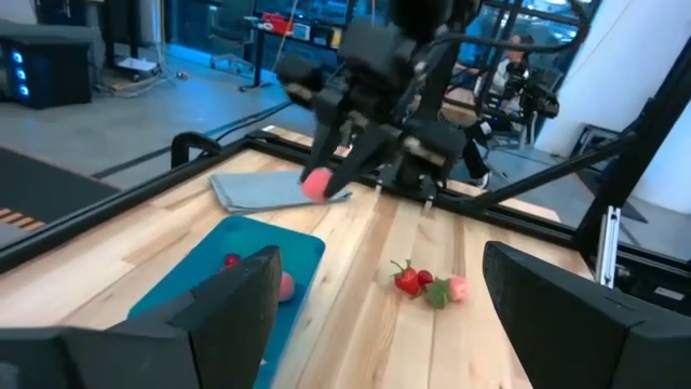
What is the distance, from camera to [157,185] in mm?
550

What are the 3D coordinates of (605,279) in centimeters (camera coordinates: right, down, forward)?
(43.8, 14.0, 59.2)

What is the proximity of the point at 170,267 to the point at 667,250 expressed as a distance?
12.168 ft

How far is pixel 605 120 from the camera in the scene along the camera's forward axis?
3.810 metres

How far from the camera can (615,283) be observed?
26.89 inches

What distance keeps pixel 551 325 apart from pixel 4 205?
7.685 ft

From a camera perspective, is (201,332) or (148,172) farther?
(148,172)

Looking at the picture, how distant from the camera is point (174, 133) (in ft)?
9.501

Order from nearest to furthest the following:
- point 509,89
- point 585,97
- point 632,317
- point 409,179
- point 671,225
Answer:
point 632,317 → point 409,179 → point 509,89 → point 671,225 → point 585,97

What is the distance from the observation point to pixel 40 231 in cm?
39.8

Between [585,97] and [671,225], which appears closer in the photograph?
[671,225]

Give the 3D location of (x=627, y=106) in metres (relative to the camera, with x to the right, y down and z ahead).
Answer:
(2.985, -0.977, 3.702)

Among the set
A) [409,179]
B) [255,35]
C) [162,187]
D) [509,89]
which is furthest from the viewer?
[255,35]

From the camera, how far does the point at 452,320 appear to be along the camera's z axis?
1.448 feet

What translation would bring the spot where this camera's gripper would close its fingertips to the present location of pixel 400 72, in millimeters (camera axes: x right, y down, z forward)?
(30, -116, 163)

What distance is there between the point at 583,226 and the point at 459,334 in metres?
0.421

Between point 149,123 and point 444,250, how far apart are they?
311.1 centimetres

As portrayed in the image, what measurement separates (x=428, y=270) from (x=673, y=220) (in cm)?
436.3

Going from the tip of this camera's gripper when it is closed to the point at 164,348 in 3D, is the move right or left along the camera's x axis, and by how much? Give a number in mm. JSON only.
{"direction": "left", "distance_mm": 38}

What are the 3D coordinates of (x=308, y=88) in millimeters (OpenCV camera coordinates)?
(-39, -105, 335)

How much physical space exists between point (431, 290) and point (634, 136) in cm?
45.7

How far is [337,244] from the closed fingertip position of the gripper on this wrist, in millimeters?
429

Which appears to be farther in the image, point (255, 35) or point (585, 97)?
point (255, 35)

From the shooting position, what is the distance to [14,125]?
242.3cm

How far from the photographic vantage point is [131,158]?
236.4cm

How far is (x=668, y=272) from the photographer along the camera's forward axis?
646mm

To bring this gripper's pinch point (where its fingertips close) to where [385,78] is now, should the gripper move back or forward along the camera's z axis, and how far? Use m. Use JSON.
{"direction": "forward", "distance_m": 0.168}
